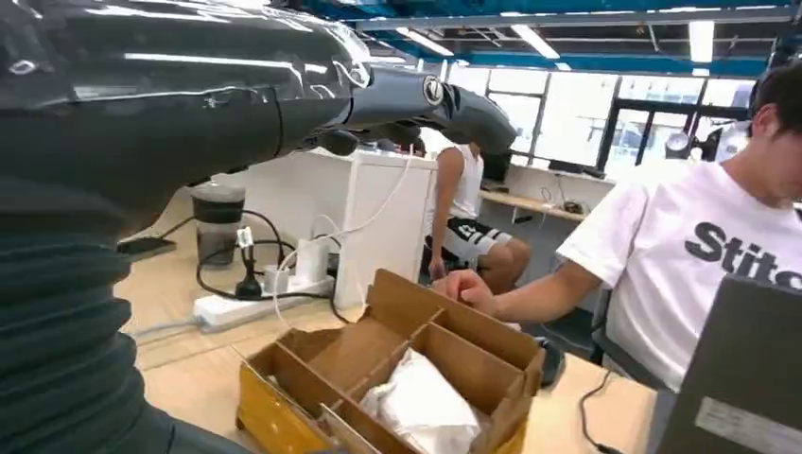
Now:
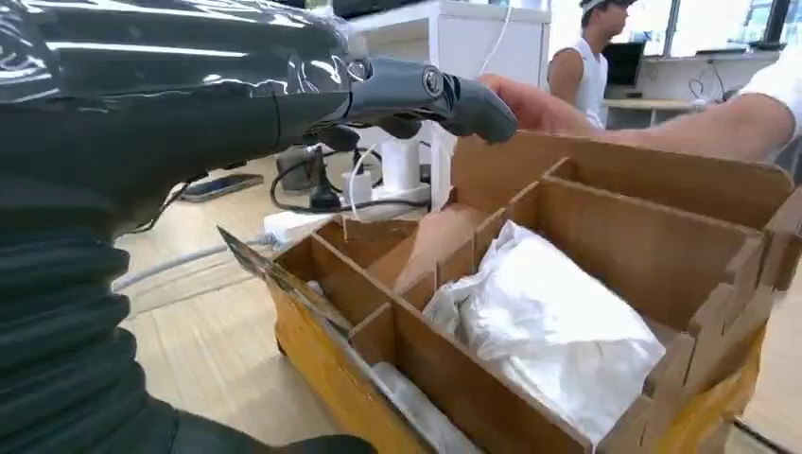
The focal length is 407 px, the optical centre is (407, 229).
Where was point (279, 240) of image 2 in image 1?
[209, 323]
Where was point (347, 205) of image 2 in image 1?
[268, 295]
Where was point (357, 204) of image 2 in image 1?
[278, 295]
